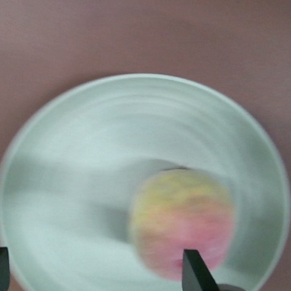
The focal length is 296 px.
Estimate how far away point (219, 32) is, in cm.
21.4
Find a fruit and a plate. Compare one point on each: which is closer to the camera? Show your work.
Fruit: pixel (182, 222), depth ≈ 21.5 cm
Plate: pixel (70, 194), depth ≈ 24.3 cm
Depths: 21.5 < 24.3
Answer: fruit
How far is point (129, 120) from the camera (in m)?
0.227
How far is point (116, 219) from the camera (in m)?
0.248
